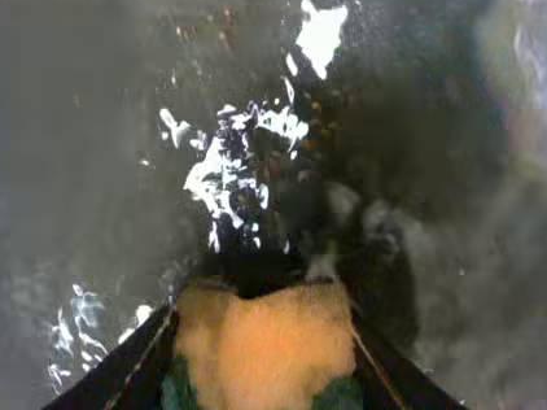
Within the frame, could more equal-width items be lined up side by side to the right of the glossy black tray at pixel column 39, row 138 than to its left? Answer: yes
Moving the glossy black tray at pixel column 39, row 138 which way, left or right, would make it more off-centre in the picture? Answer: left
